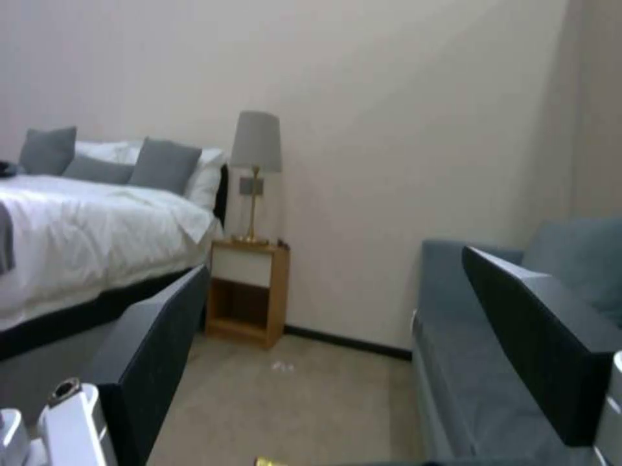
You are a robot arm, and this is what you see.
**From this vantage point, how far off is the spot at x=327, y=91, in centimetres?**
205.9 cm, roughly.

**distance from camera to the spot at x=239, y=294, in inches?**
Roughly 82.1 in.

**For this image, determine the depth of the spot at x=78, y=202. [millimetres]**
It's 1124 mm away.

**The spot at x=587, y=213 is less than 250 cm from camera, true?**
yes

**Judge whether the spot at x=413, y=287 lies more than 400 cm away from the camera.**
no

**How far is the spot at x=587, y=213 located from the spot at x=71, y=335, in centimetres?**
Straight line: 235.4 cm.

